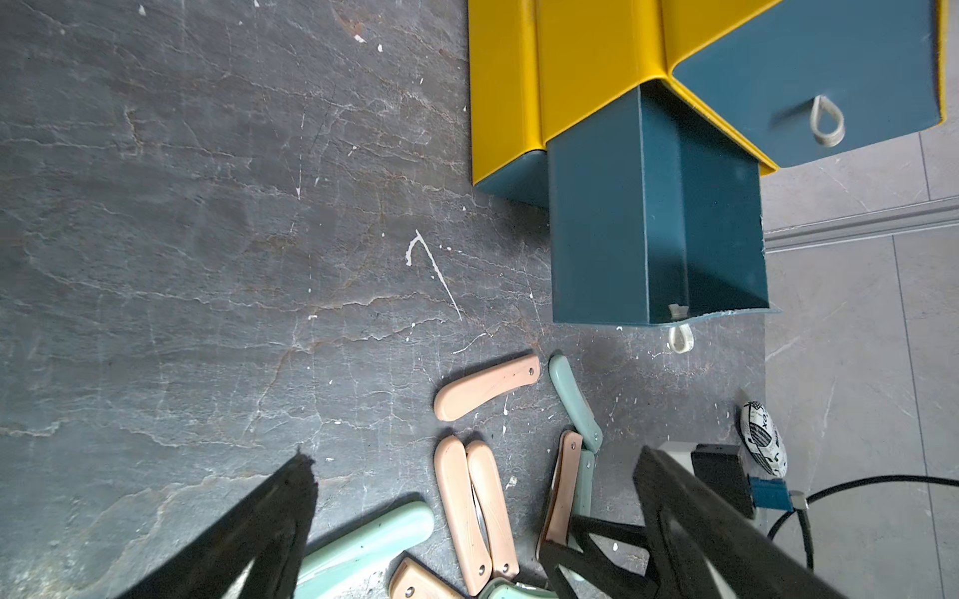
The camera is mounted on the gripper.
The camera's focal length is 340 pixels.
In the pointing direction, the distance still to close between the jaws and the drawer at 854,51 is 10.2 centimetres.
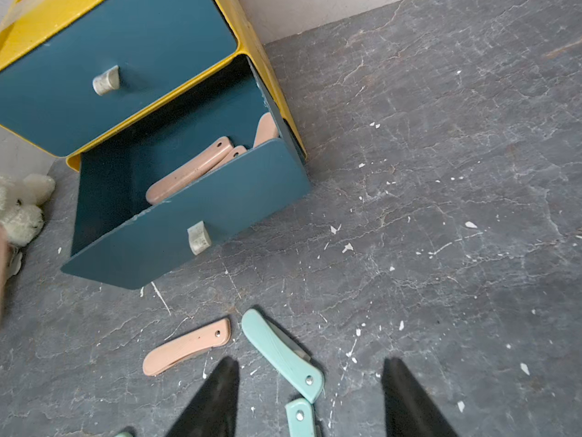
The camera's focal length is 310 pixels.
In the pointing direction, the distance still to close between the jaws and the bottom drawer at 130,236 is 12.4 centimetres.
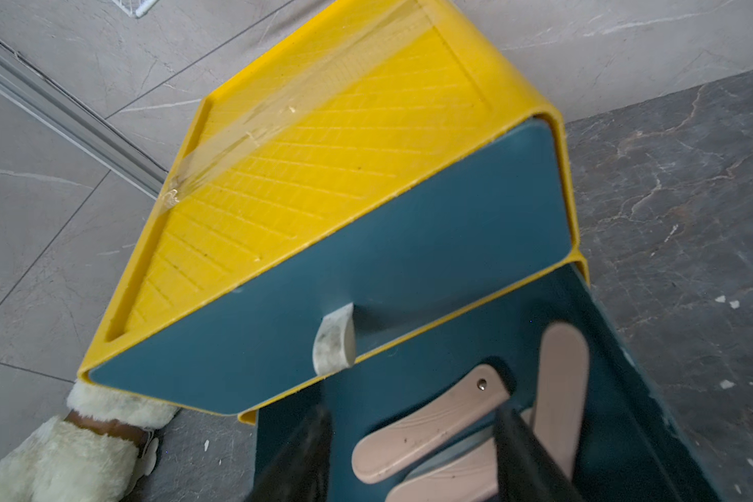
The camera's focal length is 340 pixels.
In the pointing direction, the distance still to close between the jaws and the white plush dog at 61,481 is 12.5 centimetres.
